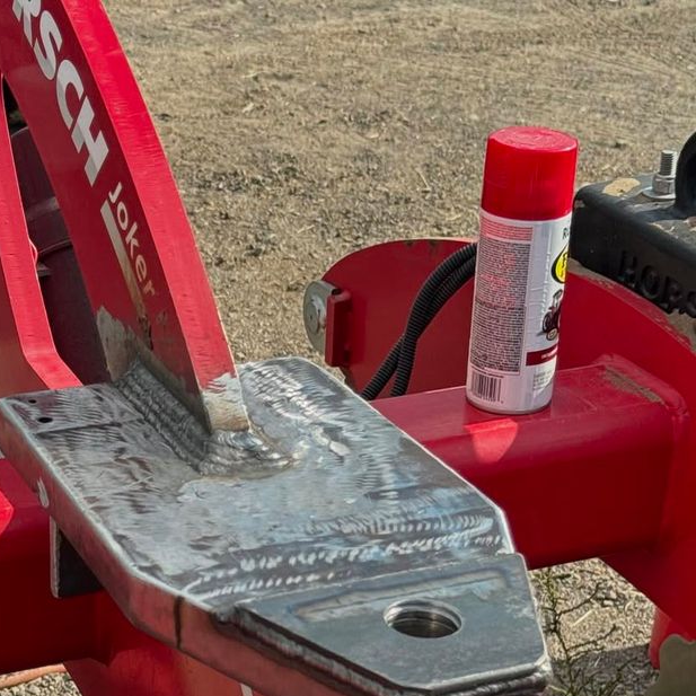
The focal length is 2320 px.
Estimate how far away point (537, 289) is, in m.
1.608
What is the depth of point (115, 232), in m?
1.426
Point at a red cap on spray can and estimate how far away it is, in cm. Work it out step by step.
Location: (529, 173)
Opposite edges: (486, 211), (570, 135)
Apparent size = sqrt((570 - 486)^2 + (211 - 135)^2) = 113 px
Actual size ≈ 7.7 cm
Depth = focal length * actual size / apparent size = 2320 * 7.7 / 113 = 158.1 cm
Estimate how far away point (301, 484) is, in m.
1.216
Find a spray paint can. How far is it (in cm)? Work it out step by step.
Location: (521, 269)
Opposite edges: (505, 413), (535, 129)
Apparent size = sqrt((535 - 505)^2 + (413 - 129)^2) = 286 px
Actual size ≈ 19.8 cm
Depth = focal length * actual size / apparent size = 2320 * 19.8 / 286 = 160.6 cm
